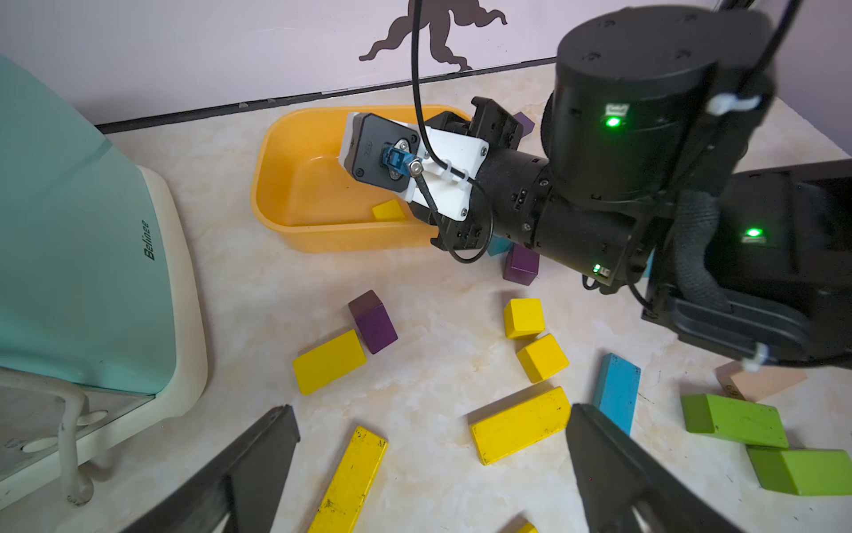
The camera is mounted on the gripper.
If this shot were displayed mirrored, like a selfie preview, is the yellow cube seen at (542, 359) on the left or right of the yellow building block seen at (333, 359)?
left
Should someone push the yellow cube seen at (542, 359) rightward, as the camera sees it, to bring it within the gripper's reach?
no
